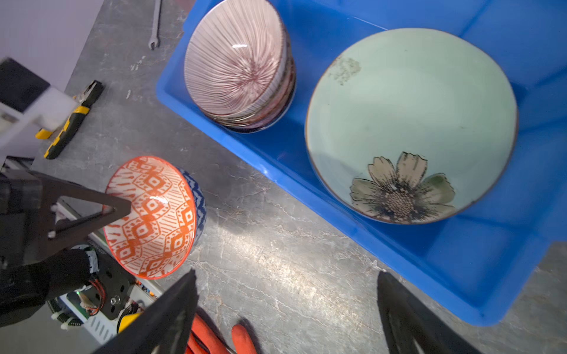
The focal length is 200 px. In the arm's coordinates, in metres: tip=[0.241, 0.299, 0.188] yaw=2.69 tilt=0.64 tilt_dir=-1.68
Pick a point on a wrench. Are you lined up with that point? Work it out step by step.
Wrench: pixel (154, 41)
Where the gripper would land, going straight down: (317, 228)
Gap right in the image ≈ -0.285 m
Gap up in the image ≈ 0.303 m
Image right, in the arm's axes = (cos(yaw), sin(yaw)) = (cos(2.69), sin(2.69)) = (-0.900, 0.436)
Image up, in the arm's axes = (-sin(yaw), cos(yaw)) = (-0.436, -0.900)
Move = gap right · image right + gap up · image up = -0.285 · (-0.900, 0.436) + 0.303 · (-0.436, -0.900) = (0.124, -0.397) m
Goal = tip + move = (0.241, 0.299) + (0.124, -0.397) = (0.365, -0.098) m
Distance to move = √(0.124² + (-0.397)²) = 0.416 m
Lined up (within 0.02 m)? 0.416 ≥ 0.02, so no
